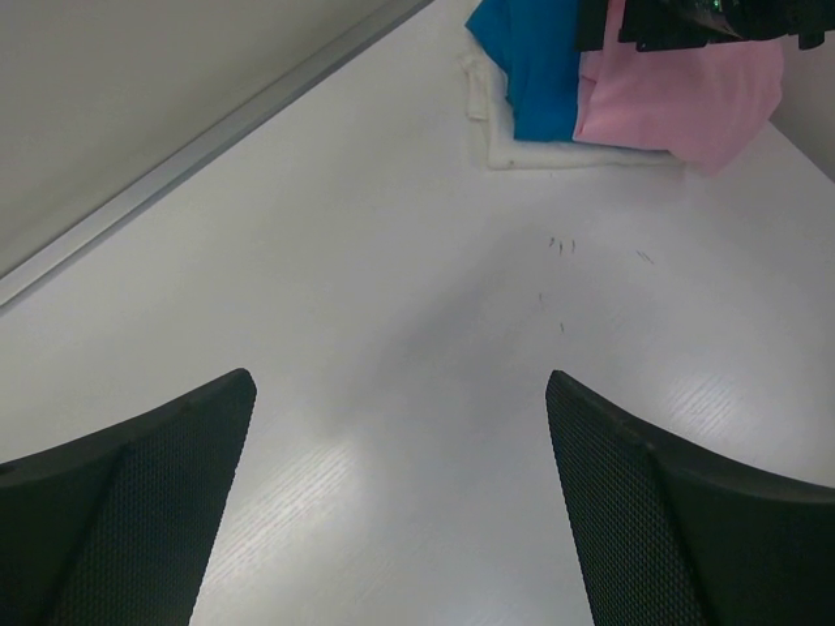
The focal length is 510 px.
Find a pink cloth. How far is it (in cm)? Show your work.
Position in the image: (697, 103)
Opposite edges: (580, 65), (770, 115)
Size in pixels = sqrt((770 - 580)^2 + (115 - 65)^2) = 196 px
Physical size: about 18.7 cm
Distance = focal length * physical size / size in pixels = 510 * 18.7 / 196 = 48.7 cm
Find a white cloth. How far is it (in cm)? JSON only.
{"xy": [488, 107], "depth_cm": 52.3}
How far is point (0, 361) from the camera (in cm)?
45.7
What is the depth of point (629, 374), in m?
0.504
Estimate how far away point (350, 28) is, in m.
0.555
